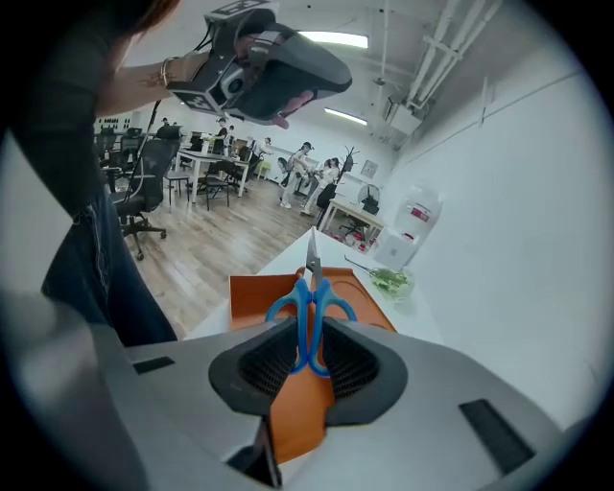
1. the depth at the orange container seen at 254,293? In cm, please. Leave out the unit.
24.0
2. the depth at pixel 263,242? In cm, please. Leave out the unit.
188.2
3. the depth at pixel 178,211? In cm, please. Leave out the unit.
166.0
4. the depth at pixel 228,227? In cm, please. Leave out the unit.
184.5
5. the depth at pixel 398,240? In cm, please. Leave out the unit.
110.9
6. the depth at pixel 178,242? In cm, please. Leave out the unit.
124.5
